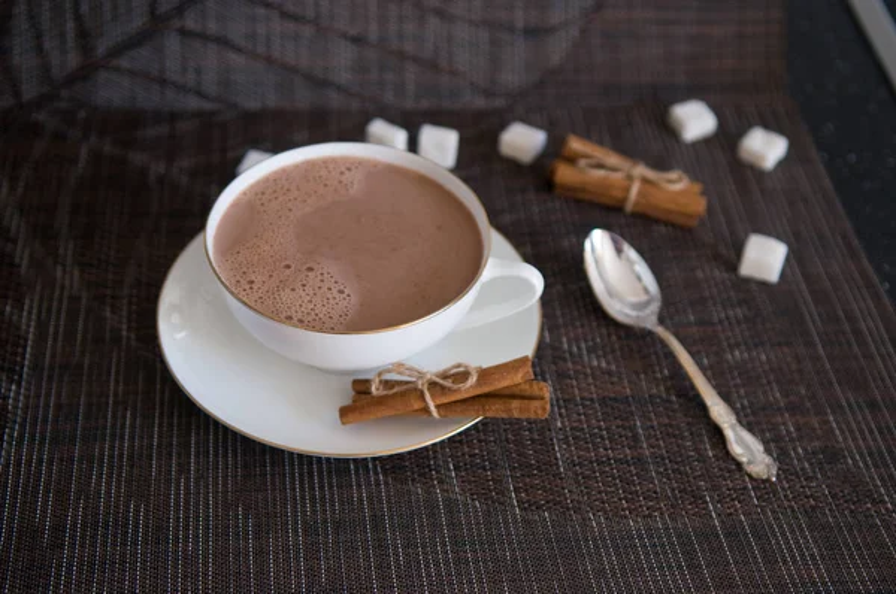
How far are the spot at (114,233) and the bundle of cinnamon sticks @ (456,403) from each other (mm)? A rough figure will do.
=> 181
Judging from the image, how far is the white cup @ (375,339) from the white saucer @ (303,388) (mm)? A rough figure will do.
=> 46
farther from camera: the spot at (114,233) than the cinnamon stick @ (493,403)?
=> Yes.
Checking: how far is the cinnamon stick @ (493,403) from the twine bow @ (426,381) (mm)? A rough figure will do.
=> 27
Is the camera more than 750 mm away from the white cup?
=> No.
